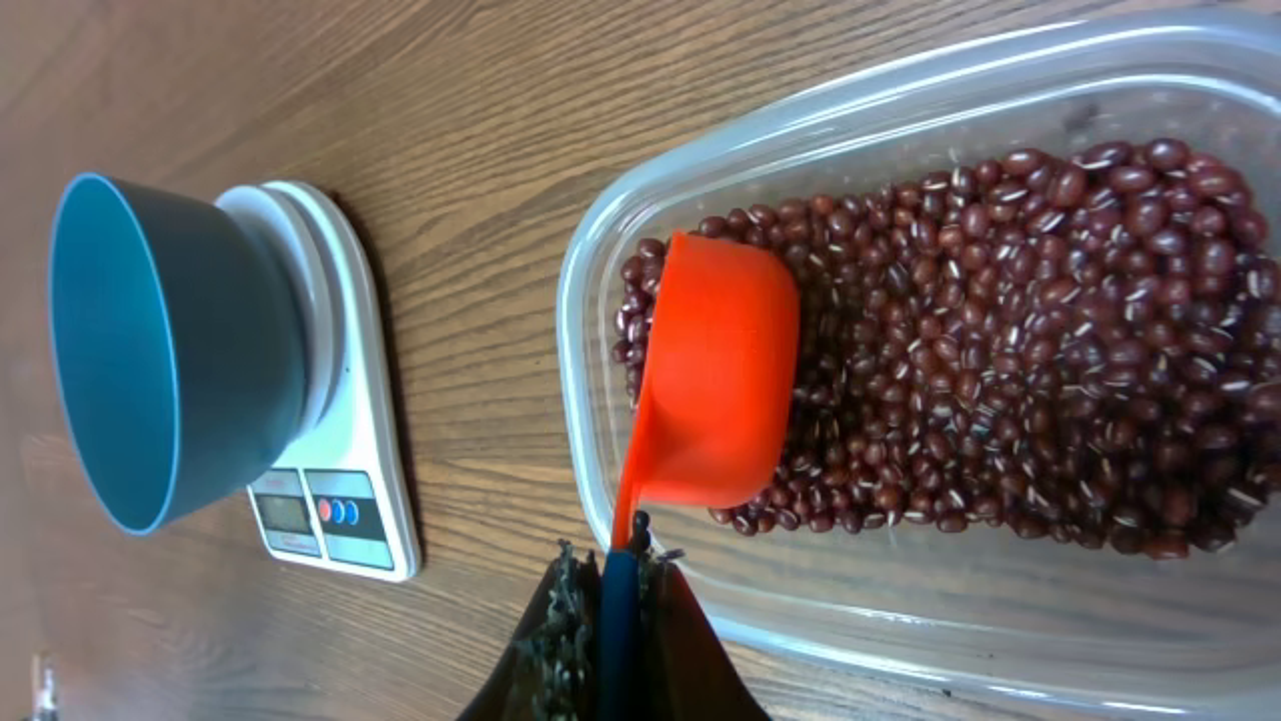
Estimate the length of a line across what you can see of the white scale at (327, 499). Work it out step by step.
True size: about 21.7 cm
Edge pixels: (276, 180), (342, 571)
Size in pixels = sqrt((342 - 276)^2 + (571 - 180)^2) = 397 px
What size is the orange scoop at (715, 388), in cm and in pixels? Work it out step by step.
True size: about 5.8 cm
Edge pixels: (694, 504), (743, 246)
Size in pixels = sqrt((743 - 694)^2 + (504 - 246)^2) = 263 px
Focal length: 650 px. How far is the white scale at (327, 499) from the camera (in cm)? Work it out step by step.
Depth = focal length * true size / size in pixels = 650 * 21.7 / 397 = 35.5 cm
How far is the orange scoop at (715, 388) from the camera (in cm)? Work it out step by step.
Depth = focal length * true size / size in pixels = 650 * 5.8 / 263 = 14.3 cm
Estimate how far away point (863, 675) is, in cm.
20.9
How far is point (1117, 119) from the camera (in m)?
0.127
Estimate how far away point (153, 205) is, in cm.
27.0
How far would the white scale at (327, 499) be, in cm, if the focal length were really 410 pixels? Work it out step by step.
Depth = focal length * true size / size in pixels = 410 * 21.7 / 397 = 22.4 cm
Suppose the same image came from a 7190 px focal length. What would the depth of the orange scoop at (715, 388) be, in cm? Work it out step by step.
Depth = focal length * true size / size in pixels = 7190 * 5.8 / 263 = 158.6 cm
